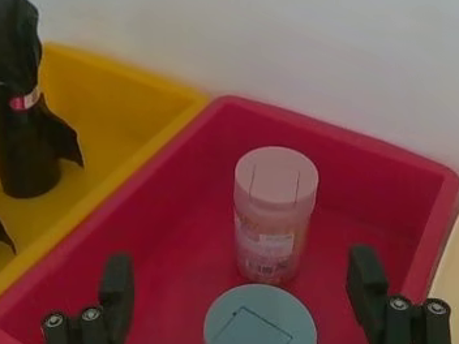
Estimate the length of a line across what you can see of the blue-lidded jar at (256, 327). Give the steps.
Real size ≈ 4.8 cm
Endpoints: (203, 328), (314, 327)
Size in the image = √((314 − 203)² + (328 − 327)²) = 111 px
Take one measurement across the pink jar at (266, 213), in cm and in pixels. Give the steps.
Real size ≈ 4.5 cm
Endpoints: (234, 211), (310, 218)
Size in the image = √((310 − 234)² + (218 − 211)²) = 76 px
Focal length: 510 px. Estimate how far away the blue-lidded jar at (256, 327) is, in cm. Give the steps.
Distance = focal length × real size ÷ size in the image = 510 × 4.8 ÷ 111 = 22.1 cm
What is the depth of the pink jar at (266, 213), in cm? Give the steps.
Distance = focal length × real size ÷ size in the image = 510 × 4.5 ÷ 76 = 30.2 cm
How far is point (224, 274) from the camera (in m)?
0.34
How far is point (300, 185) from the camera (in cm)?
29.5
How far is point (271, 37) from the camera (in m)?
0.36
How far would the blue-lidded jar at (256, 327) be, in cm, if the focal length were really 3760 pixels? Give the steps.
Distance = focal length × real size ÷ size in the image = 3760 × 4.8 ÷ 111 = 162.6 cm
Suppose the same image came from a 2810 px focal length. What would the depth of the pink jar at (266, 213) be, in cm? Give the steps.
Distance = focal length × real size ÷ size in the image = 2810 × 4.5 ÷ 76 = 166.4 cm
